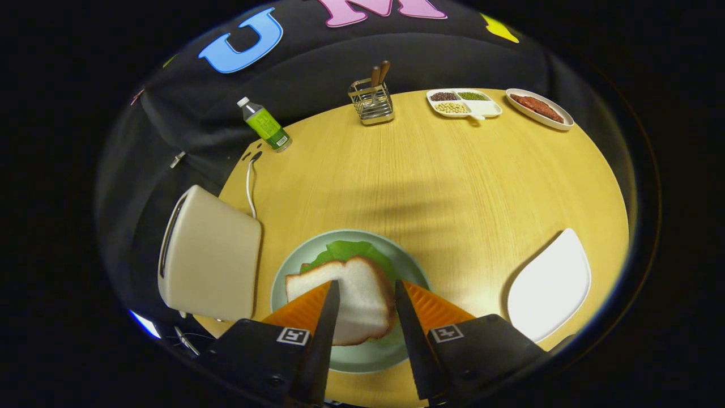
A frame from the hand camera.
How much distance separates the camera from the green bottle located at column 265, row 124? (Unit: centimetres) A rough figure will do. Return JSON.
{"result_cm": 38}

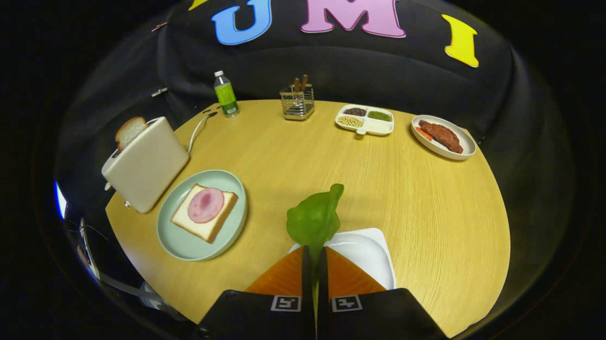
How much distance separates the camera from the white tray located at column 369, row 251? (Unit: centimetres) A rough figure will do. Return JSON.
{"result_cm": 20}

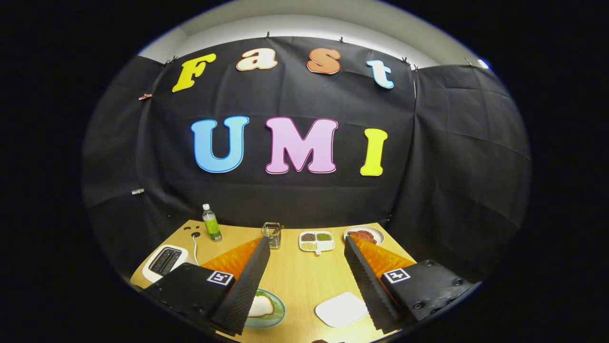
How much distance separates the camera from the green-labelled bottle located at column 211, row 223? (Unit: centimetres) A rough figure will do. Return JSON.
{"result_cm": 57}

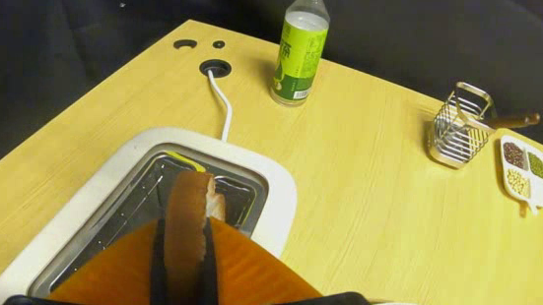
How much distance separates the camera from the wooden table located at column 387, row 204? (Unit: centimetres) A rough figure will do. Return JSON.
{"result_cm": 40}

